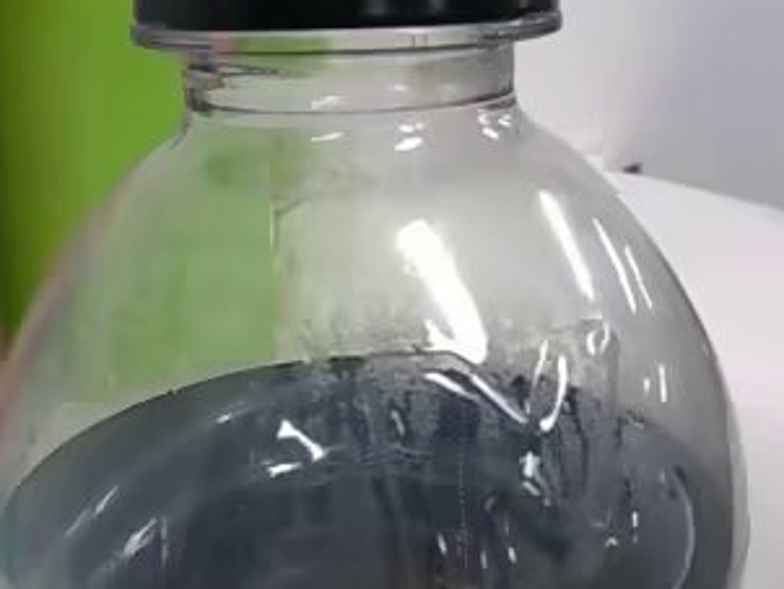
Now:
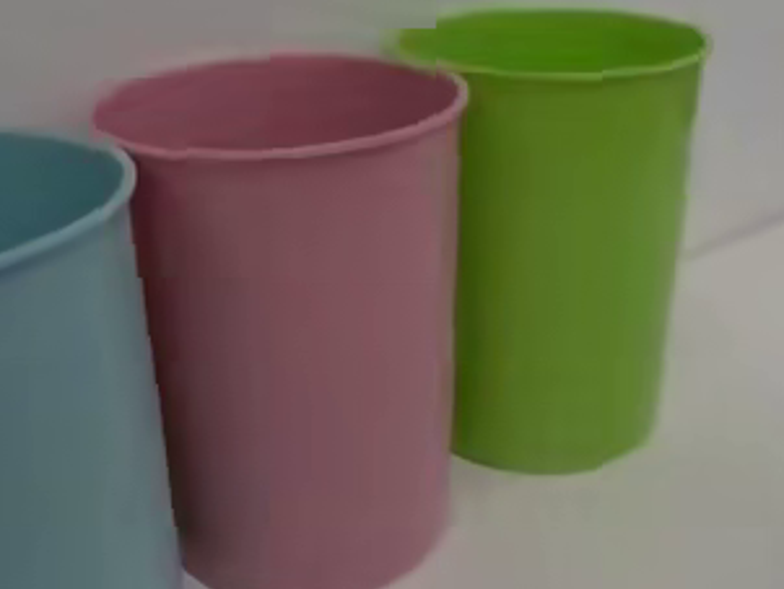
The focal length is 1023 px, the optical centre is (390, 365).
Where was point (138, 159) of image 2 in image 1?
out of view
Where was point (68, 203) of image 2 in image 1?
out of view
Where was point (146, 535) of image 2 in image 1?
out of view
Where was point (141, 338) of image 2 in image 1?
out of view
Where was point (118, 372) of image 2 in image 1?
out of view
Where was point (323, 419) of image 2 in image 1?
out of view
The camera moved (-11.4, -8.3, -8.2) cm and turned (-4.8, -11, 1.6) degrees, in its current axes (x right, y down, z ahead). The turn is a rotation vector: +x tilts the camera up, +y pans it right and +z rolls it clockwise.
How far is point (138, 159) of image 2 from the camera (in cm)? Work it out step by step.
In image 1: out of view, so can't triangulate
Depth ≈ 38.4 cm
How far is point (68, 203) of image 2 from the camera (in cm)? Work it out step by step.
In image 1: out of view, so can't triangulate
Depth ≈ 40.4 cm
